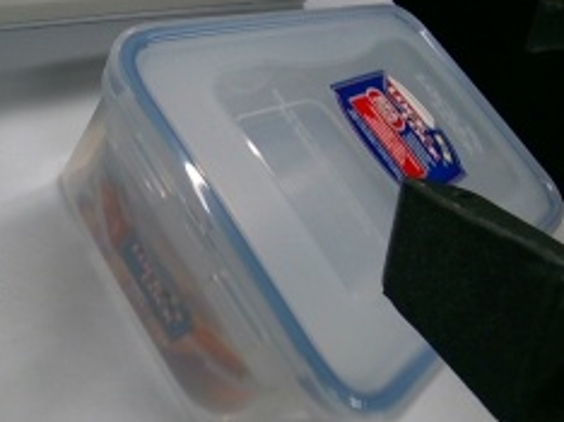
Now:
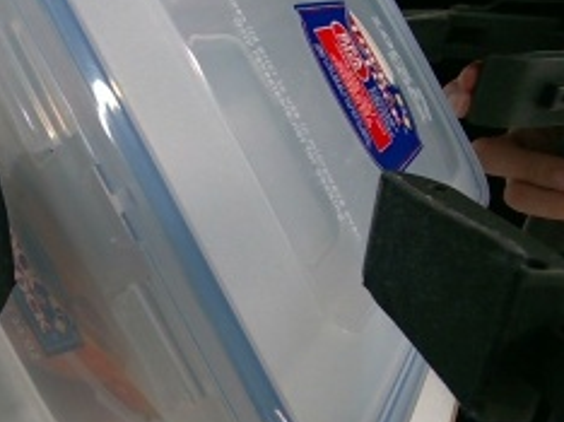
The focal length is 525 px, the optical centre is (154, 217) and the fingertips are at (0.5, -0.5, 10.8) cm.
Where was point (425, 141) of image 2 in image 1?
[471, 169]
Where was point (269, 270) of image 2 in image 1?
[310, 266]
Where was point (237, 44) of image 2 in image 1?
[282, 123]
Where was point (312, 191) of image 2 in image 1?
[346, 214]
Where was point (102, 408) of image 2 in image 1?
[211, 373]
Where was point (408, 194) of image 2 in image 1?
[433, 201]
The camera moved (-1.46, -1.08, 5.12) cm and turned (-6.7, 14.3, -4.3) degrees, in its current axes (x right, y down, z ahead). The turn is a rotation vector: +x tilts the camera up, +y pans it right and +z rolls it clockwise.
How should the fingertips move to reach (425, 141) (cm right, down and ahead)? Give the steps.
Match in image 1: (471, 169)
Lens distortion: small
Without the rotation = (471, 169) rotated by (6.7, -14.3, 4.3) degrees = (320, 132)
Shift in x = 320 - 425 = -105 px
Pixels from centre = 320 - 154 = 166 px
Depth = (focal length * move right - pixels from centre * move ahead) / shift = (525 * (-1.46) - 166 * 5.12) / (-105) = (-766.5 - 849.92) / (-105) = -1616.42 / (-105) = 15.4 cm
Right of the camera = (x - centre x) * depth / focal length = (425 - 154) * 15.4 / 525 = 7.9 cm
Down from the camera = (y - centre y) * depth / focal length = (141 - 217) * 15.4 / 525 = -2.2 cm
From the fingertips = (right, down, depth) - fingertips = (7.9, -2.2, 15.4) - (0.5, -0.5, 10.8) = (7.4, -1.7, 4.6) cm
Would closing now pinch that exact spot? no
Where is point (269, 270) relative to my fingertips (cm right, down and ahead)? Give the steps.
Match in image 1: (310, 266)
Lens distortion: small
Without the rotation = (310, 266) rotated by (6.7, -14.3, 4.3) degrees = (173, 210)
Shift in x = 173 - 269 = -96 px
Pixels from centre = 173 - 154 = 19 px
Depth = (focal length * move right - pixels from centre * move ahead) / shift = (525 * (-1.46) - 19 * 5.12) / (-96) = (-766.5 - 97.28) / (-96) = -863.78 / (-96) = 9.0 cm
Right of the camera = (x - centre x) * depth / focal length = (269 - 154) * 9.0 / 525 = 2.0 cm
Down from the camera = (y - centre y) * depth / focal length = (270 - 217) * 9.0 / 525 = 0.9 cm
From the fingertips = (right, down, depth) - fingertips = (2.0, 0.9, 9.0) - (0.5, -0.5, 10.8) = (1.5, 1.4, -1.8) cm
Would closing now pinch that exact spot? yes
